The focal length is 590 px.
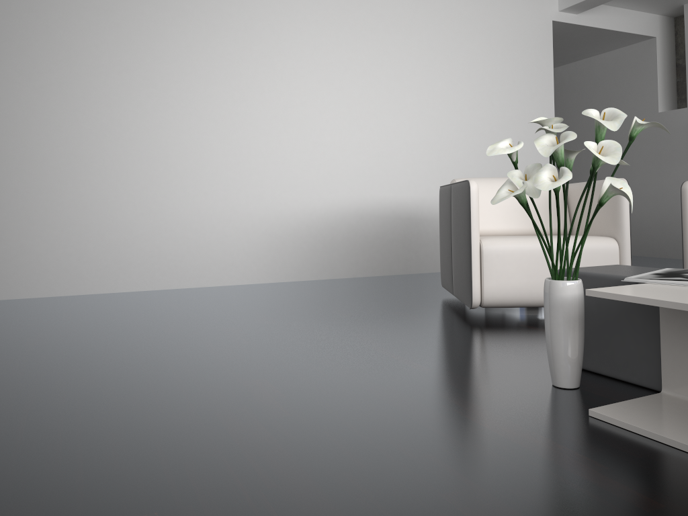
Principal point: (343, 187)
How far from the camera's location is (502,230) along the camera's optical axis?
3.32 meters

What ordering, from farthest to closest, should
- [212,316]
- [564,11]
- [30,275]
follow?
1. [564,11]
2. [30,275]
3. [212,316]

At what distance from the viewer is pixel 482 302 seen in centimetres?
276

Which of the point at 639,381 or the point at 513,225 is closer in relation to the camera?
the point at 639,381

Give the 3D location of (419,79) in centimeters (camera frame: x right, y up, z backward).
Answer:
(62, 88, -487)

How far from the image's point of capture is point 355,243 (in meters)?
4.57

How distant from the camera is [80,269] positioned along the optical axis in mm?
3765

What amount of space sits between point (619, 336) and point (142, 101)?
325 centimetres

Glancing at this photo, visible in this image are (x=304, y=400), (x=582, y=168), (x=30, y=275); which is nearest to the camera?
(x=304, y=400)

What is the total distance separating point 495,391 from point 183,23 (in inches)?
131

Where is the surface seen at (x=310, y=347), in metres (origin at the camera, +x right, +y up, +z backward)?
(-0.13, -0.61, -2.26)

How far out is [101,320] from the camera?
2.86 metres

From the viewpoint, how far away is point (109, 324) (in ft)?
9.03

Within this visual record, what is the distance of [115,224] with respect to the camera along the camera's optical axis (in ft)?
12.7

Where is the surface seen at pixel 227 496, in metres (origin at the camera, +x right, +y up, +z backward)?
(-0.21, -0.57, -1.08)

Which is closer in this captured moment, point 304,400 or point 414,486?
point 414,486

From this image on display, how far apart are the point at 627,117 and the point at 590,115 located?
5.41 meters

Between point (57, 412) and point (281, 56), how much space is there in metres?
3.25

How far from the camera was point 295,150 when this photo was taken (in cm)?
440

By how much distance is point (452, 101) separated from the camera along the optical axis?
5002mm

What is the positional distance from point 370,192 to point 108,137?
1947 mm

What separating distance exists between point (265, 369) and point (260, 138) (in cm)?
256

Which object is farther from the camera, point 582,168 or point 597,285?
point 582,168
